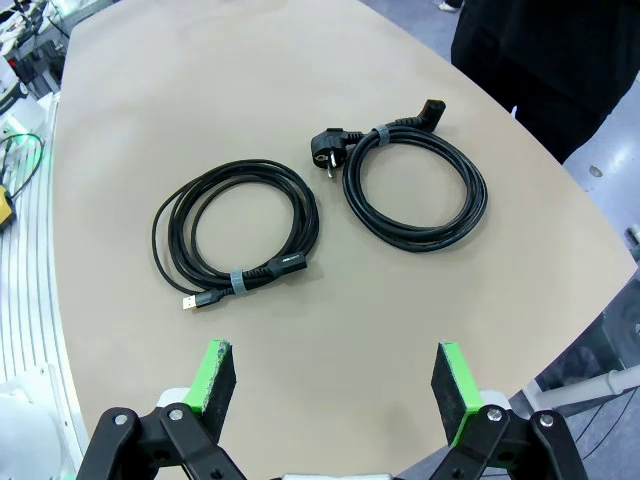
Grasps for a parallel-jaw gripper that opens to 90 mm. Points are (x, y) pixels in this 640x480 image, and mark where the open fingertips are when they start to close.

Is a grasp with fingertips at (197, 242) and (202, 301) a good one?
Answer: No

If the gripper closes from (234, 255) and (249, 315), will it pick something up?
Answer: Yes

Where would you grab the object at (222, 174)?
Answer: [[231, 254], [242, 317]]

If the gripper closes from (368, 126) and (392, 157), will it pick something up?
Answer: Yes

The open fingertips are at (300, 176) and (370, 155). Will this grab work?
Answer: No

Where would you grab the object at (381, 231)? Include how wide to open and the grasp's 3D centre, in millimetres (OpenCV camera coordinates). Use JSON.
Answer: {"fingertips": [[300, 159], [373, 172]], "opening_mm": 79, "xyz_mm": [16, -87, 374]}

